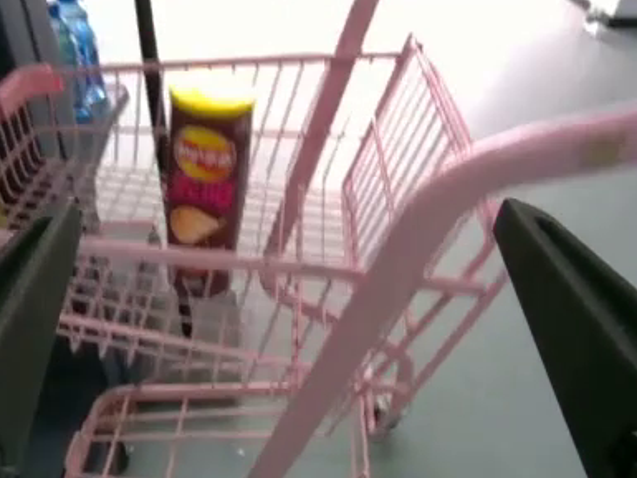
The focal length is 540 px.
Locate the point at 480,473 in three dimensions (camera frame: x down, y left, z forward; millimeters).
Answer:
(418, -283, 1015)

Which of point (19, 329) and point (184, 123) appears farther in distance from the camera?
point (184, 123)

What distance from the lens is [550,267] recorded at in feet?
0.352

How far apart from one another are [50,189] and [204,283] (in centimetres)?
27.7

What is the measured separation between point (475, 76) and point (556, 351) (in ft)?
8.598

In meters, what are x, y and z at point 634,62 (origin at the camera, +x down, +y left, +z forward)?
(-0.817, -1.435, 2.712)

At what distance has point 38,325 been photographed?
0.096 metres

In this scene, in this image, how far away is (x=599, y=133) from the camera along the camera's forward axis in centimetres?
25.4

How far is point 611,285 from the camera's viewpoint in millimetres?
101

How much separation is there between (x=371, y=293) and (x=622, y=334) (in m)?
0.224

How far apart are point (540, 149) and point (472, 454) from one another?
91.1 centimetres

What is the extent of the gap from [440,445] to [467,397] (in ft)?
0.395

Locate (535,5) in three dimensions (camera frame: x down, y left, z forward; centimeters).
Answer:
(-124.2, -113.4, 305.6)

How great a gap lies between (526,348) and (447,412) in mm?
241

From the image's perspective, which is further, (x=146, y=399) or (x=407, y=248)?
(x=146, y=399)

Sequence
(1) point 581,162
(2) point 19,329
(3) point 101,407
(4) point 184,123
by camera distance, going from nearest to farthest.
(2) point 19,329
(1) point 581,162
(4) point 184,123
(3) point 101,407

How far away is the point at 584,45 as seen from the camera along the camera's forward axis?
2.797 meters

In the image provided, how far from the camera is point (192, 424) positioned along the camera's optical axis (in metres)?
0.965

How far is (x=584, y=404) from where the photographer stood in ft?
0.315

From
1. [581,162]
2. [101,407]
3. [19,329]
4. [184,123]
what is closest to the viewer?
[19,329]

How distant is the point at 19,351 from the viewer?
0.086 m

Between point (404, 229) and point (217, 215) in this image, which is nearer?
point (404, 229)

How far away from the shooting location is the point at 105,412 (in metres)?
0.910
